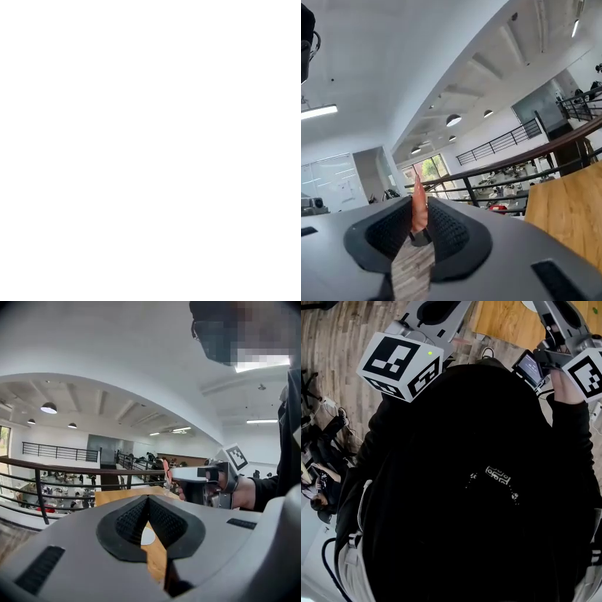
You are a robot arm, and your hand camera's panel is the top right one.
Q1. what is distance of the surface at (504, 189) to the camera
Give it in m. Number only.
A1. 5.131

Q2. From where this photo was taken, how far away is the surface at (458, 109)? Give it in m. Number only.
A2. 5.213

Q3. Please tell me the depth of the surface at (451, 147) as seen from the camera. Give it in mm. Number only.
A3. 7322

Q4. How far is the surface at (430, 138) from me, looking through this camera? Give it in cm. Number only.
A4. 581.7

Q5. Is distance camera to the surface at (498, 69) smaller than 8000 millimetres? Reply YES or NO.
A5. YES

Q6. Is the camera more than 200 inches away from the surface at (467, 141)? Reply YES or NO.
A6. YES

